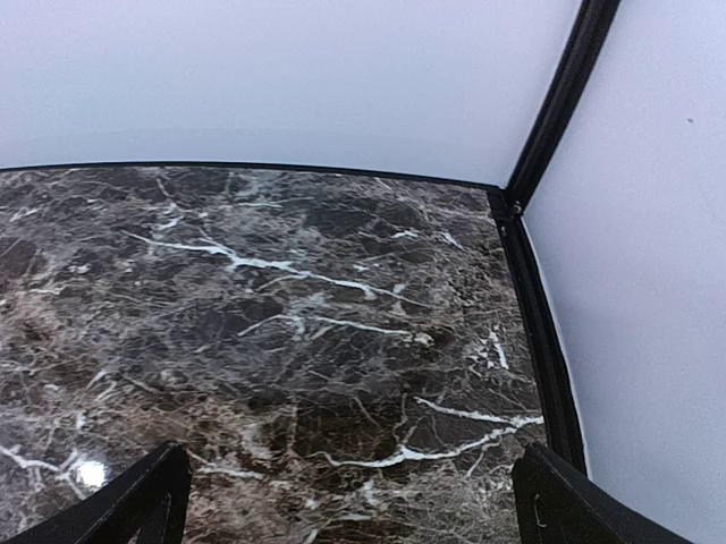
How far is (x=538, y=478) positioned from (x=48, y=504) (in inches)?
13.20

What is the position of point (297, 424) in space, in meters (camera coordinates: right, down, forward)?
(-0.041, 0.114, 0.278)

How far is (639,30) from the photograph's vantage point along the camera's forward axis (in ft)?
0.84

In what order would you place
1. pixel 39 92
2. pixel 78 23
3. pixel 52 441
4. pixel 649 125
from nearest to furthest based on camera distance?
pixel 52 441 → pixel 649 125 → pixel 78 23 → pixel 39 92

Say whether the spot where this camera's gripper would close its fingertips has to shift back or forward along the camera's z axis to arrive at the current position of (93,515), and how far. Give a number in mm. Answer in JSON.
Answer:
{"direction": "back", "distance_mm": 40}

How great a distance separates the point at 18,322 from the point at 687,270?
1.974 ft

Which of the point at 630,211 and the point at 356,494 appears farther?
the point at 630,211

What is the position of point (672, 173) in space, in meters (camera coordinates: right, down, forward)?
(0.266, -0.083, 0.241)

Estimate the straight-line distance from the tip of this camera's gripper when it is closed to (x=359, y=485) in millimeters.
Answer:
189

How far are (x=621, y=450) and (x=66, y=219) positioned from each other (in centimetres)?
63.4

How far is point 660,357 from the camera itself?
0.24m

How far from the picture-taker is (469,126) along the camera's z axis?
443mm

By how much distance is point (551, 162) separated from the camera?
0.44 metres

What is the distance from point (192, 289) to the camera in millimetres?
341

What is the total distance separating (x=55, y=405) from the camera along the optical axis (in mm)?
252

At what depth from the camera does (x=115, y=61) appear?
0.36 meters

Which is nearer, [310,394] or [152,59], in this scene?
[310,394]

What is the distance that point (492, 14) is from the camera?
1.084ft

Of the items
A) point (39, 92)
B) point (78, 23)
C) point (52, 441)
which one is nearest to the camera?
point (52, 441)

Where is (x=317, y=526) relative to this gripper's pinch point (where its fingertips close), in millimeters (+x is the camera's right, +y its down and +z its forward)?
(-25, 125, 138)

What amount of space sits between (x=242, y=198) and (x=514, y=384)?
33.9 centimetres

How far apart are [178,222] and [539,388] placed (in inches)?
15.90

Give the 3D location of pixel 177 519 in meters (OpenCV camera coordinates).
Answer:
(-0.046, 0.065, 0.082)

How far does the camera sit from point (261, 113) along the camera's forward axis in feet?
1.42

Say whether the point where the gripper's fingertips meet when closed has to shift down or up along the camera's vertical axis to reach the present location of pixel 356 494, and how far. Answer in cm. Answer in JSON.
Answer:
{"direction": "down", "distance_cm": 10.7}

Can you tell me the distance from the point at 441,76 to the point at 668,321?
339 mm

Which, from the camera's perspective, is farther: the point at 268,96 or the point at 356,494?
the point at 268,96
